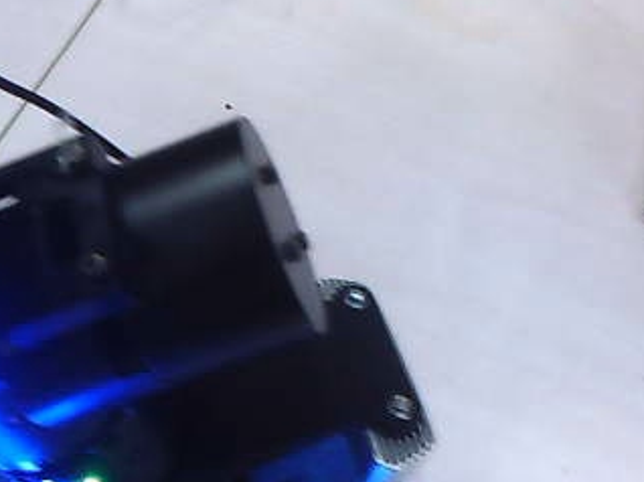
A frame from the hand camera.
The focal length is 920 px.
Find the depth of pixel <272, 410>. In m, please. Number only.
0.293
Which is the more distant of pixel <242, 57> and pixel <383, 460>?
pixel <242, 57>
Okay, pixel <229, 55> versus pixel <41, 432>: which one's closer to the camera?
pixel <41, 432>
